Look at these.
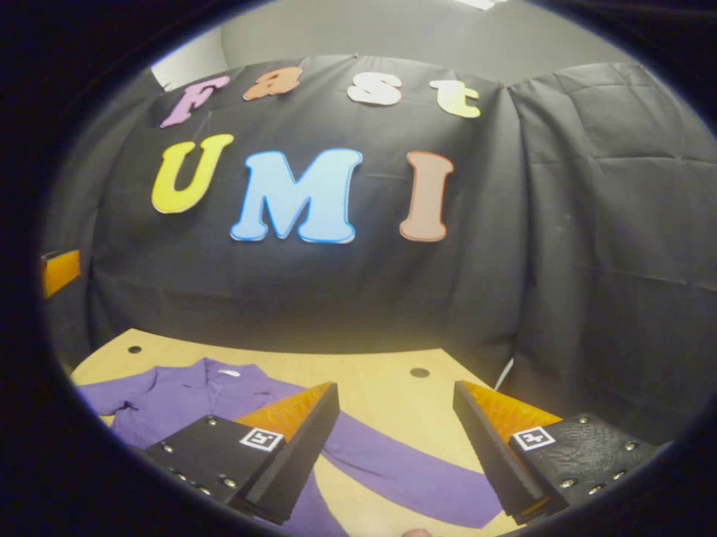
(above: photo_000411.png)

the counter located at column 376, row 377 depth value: 20.5 inches
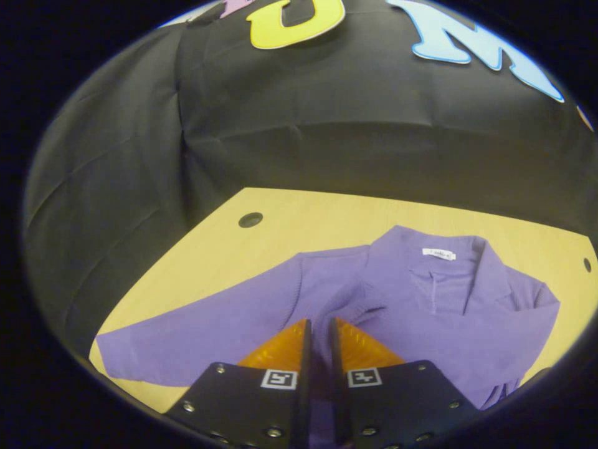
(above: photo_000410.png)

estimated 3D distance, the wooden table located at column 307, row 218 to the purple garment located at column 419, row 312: 10.1 inches
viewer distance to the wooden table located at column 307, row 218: 14.4 inches
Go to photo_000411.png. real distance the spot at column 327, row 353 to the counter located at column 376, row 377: 7.5 inches
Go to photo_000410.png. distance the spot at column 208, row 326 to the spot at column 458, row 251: 14.5 inches
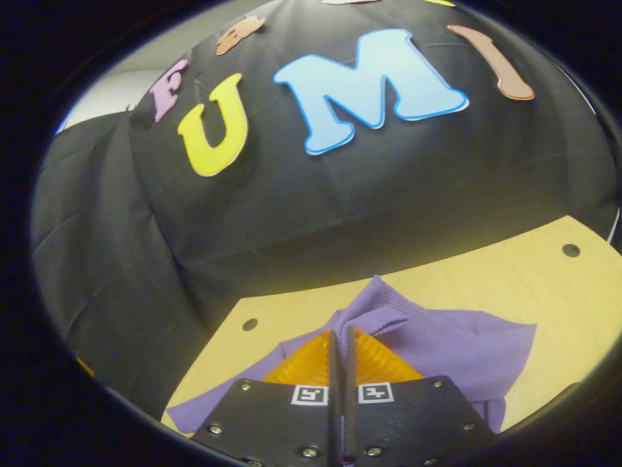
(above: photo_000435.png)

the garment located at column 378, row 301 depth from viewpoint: 6.3 inches
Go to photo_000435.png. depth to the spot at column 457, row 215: 14.1 inches
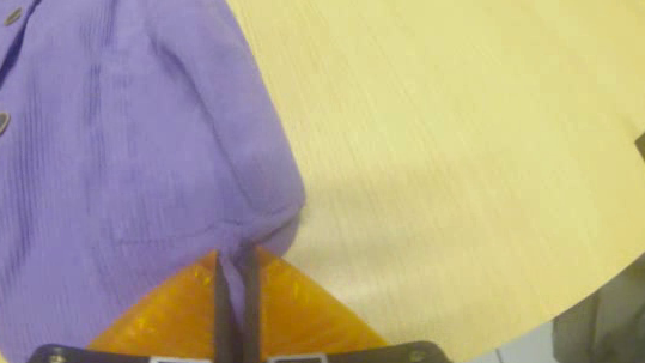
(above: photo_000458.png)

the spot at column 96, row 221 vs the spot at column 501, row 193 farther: the spot at column 501, row 193
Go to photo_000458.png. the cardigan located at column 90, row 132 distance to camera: 6.7 inches
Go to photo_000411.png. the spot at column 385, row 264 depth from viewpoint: 25.8 inches
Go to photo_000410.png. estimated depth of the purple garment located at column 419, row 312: 6.8 inches
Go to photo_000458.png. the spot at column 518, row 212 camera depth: 7.0 inches
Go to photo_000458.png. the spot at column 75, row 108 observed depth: 6.8 inches
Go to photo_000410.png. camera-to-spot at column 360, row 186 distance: 16.0 inches
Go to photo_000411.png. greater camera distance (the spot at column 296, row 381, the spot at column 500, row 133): the spot at column 500, row 133
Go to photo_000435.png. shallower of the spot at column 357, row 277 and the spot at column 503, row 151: the spot at column 503, row 151
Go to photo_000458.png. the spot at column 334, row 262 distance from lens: 6.5 inches
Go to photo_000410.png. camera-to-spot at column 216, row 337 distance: 7.6 inches
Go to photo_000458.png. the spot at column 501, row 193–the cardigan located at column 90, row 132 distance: 8.5 inches
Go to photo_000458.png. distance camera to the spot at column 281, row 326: 4.1 inches
